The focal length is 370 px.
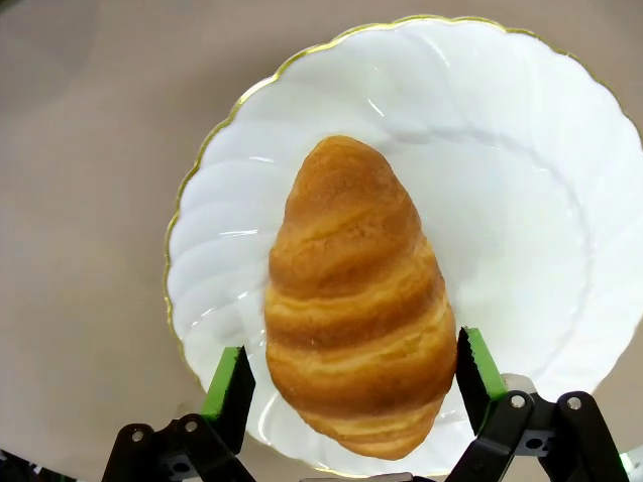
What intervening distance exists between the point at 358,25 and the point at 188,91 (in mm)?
65

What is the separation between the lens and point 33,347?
0.18 m

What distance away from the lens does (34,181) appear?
0.445ft

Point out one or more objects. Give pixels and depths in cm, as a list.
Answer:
- plate (525, 201): 12.5 cm
- bread (354, 302): 10.6 cm

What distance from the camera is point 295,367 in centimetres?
11.4

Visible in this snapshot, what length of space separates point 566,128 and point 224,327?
0.15 meters

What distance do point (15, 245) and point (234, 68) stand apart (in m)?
0.15

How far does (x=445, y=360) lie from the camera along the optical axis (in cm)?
11.4

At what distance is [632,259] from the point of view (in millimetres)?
125

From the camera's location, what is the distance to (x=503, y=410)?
8.9 cm

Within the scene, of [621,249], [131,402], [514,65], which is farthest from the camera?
[131,402]

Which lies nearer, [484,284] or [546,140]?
[546,140]

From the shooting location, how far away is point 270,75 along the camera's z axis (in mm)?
119

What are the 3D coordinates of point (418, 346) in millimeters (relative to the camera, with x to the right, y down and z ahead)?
(30, 32, 107)

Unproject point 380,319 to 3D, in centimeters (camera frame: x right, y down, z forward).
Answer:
(1.7, 2.3, 10.5)

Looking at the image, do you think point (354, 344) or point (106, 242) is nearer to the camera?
point (354, 344)

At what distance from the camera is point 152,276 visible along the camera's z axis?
5.98 inches

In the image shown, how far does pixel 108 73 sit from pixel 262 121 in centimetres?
7.2
